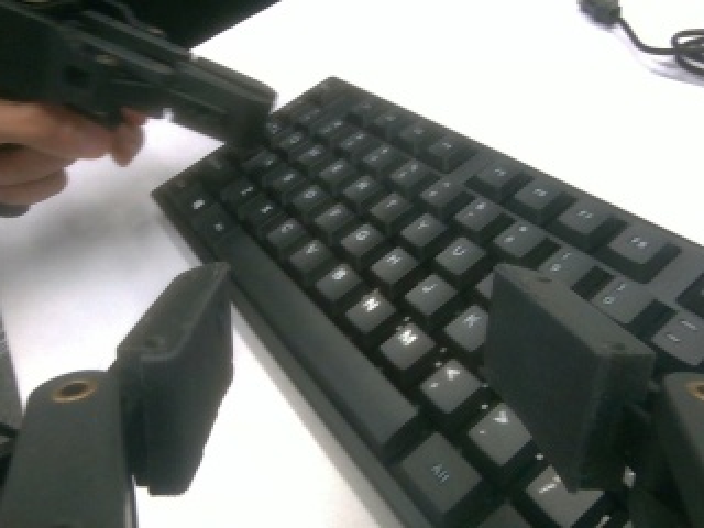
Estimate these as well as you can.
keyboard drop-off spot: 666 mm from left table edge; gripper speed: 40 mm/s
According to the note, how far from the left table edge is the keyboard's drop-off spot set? 666 mm
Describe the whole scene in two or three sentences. A black keyboard with pale lettering lies diagonally across a white surface. Two dark gripper jaws reach in from the bottom of the view, and at the upper left a hand is near another dark device that reaches over the keyboard's far end. Part of a black cable with a connector shows at the upper right.
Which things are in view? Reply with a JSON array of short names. ["keyboard", "gripper jaws", "hand", "dark hand-held device", "black cable with connector", "white table surface"]
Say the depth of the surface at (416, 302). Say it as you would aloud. sixteen centimetres
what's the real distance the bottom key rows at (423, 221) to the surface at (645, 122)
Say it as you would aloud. thirteen centimetres
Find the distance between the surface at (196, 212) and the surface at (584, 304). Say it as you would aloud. nineteen centimetres
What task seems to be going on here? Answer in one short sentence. Someone seems to be using hand-held grippers to handle or press keys on a keyboard.
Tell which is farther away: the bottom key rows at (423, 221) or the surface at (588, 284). the bottom key rows at (423, 221)
